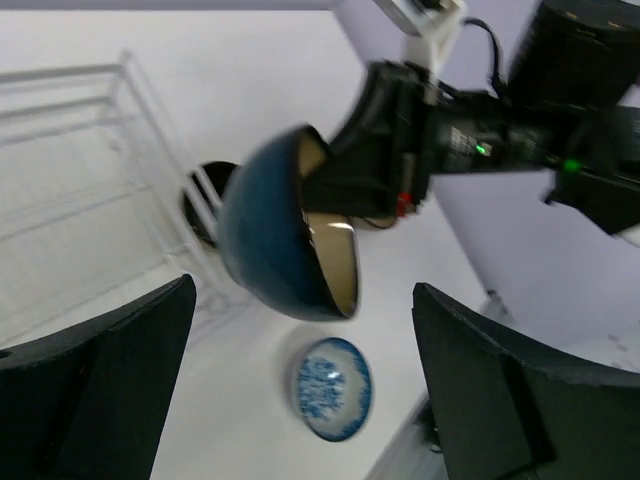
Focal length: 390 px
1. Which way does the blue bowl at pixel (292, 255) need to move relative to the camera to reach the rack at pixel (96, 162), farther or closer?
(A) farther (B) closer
A
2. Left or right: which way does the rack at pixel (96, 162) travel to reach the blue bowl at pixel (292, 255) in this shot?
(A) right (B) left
A
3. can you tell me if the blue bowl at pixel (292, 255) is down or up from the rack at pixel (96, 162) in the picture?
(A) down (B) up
A
